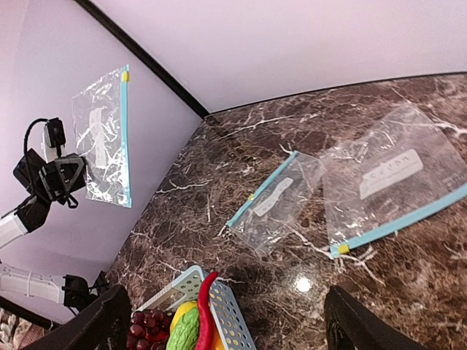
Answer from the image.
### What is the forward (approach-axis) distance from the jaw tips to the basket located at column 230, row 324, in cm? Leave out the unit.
11.7

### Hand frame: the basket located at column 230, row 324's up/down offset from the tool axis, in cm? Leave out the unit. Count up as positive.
-21.8

